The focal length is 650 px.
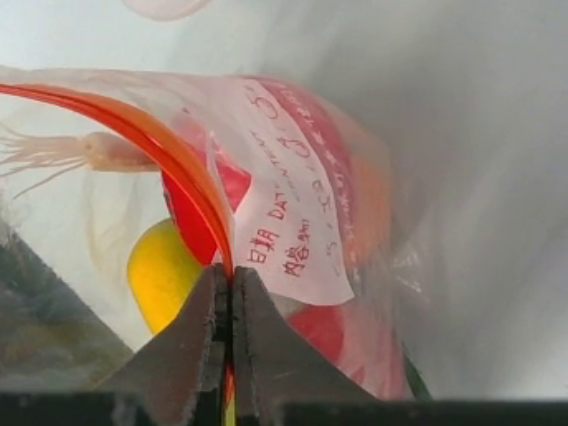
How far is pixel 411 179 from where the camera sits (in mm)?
353

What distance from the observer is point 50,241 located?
482 mm

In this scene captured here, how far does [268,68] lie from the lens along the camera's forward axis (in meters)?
0.385

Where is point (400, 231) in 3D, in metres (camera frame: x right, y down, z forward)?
(0.063, 0.010, 0.357)

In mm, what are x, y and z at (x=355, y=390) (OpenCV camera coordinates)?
(9, 22, 81)

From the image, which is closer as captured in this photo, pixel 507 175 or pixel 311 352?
pixel 311 352

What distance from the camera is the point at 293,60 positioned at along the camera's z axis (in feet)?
1.242

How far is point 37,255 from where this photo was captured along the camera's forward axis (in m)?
0.488

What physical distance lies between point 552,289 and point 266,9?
8.69 inches

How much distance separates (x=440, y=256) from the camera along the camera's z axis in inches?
13.74

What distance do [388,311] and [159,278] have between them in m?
0.129

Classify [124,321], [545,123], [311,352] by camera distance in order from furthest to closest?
[124,321], [545,123], [311,352]

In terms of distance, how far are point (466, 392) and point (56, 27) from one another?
36.6cm

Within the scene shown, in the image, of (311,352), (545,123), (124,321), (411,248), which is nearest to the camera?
(311,352)

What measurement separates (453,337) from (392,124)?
0.118m

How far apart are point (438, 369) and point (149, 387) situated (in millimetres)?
296

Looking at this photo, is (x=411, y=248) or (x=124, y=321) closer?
(x=411, y=248)

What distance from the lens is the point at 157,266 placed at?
0.994ft

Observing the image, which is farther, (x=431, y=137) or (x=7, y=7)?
(x=7, y=7)

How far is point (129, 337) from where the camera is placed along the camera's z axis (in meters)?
0.456

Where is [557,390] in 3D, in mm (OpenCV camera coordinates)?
(134, 87, 327)

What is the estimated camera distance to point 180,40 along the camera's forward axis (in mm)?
413

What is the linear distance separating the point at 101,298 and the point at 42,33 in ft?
0.661
